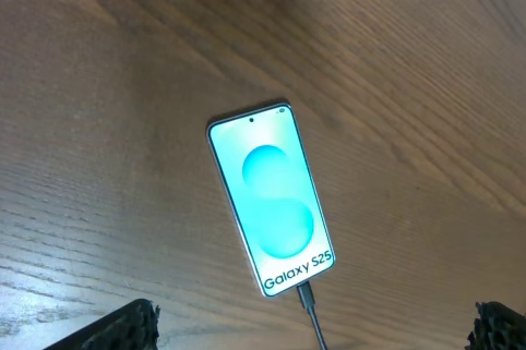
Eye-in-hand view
**how far till the fingertips are even with the phone near column 254, row 136**
Approx. 18.9 centimeters

**Should the hand be moved left or right to match up with the phone near column 254, row 136?**
Left

